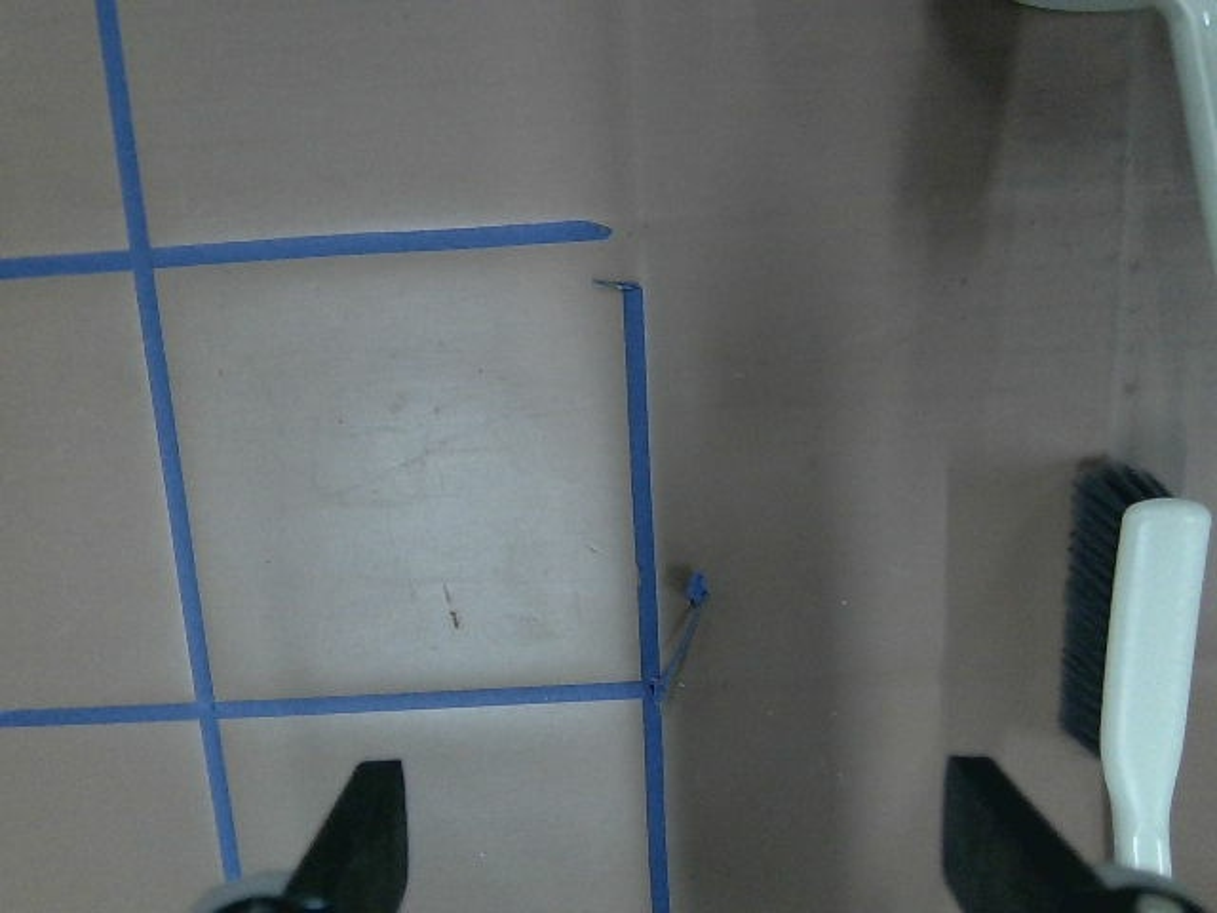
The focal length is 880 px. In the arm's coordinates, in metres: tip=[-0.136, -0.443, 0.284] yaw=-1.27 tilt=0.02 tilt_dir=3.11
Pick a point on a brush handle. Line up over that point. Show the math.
Brush handle: at (1164, 531)
Spot straight below the gripper: (646, 494)
Error right in the picture ~ 0.231 m
Error up in the picture ~ -0.013 m
Picture right, in the arm's axes = (cos(yaw), sin(yaw)) = (cos(-1.27), sin(-1.27)) = (0.296, -0.955)
Picture up, in the arm's axes = (-sin(yaw), cos(yaw)) = (0.955, 0.296)
Move = error right * picture right + error up * picture up = 0.231 * (0.296, -0.955) + (-0.013) * (0.955, 0.296) = (0.056, -0.224) m
Goal = tip + move = (-0.136, -0.443) + (0.056, -0.224) = (-0.080, -0.667) m
Distance to move = sqrt(0.056**2 + (-0.224)**2) = 0.231 m
Lined up to begin with (within 0.02 m)? 0.231 >= 0.02, so no
